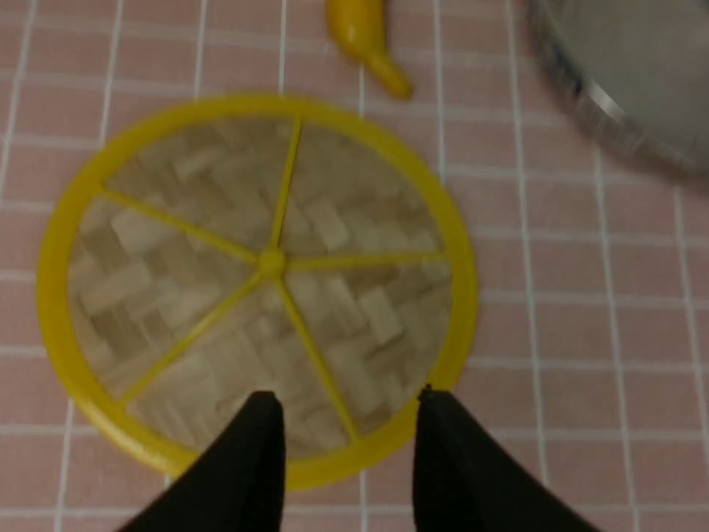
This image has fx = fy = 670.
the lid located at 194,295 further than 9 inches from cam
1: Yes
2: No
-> 1: Yes
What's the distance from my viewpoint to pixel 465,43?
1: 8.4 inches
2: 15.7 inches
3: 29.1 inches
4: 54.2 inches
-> 2: 15.7 inches
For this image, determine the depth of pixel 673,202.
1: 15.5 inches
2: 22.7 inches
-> 1: 15.5 inches
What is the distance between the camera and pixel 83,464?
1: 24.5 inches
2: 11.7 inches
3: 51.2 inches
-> 2: 11.7 inches
